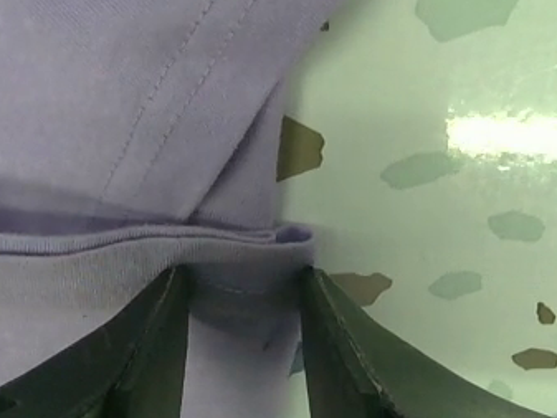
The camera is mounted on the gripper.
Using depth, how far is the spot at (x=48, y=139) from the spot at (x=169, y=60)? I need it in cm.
3.2 cm

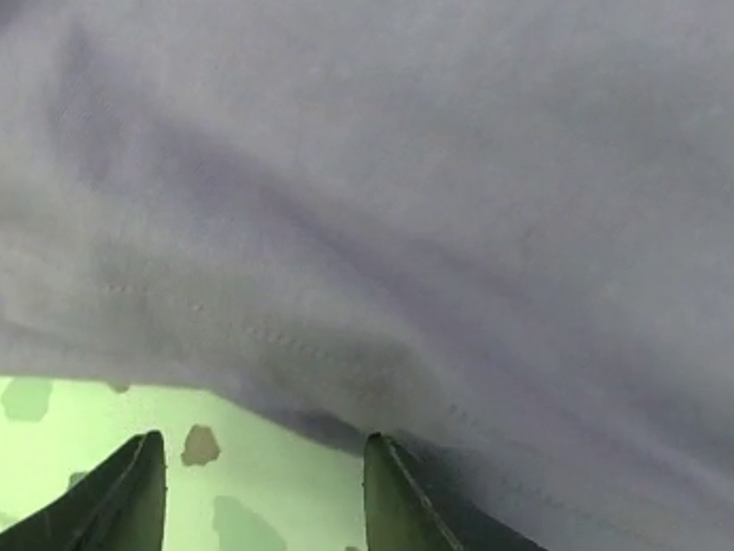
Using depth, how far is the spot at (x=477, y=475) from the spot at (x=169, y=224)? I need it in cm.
7.6 cm

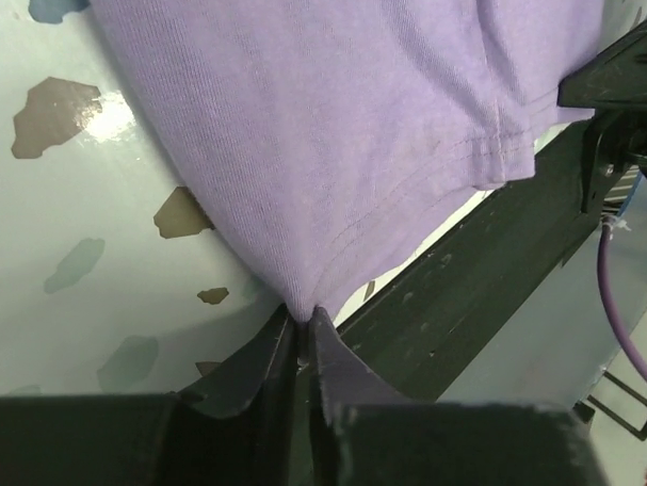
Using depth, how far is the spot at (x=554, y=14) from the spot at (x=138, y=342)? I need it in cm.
21.9 cm

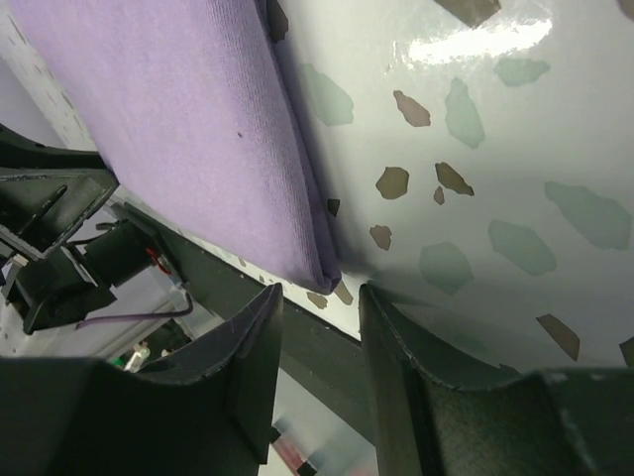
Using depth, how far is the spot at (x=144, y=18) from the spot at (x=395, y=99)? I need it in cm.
9.1 cm

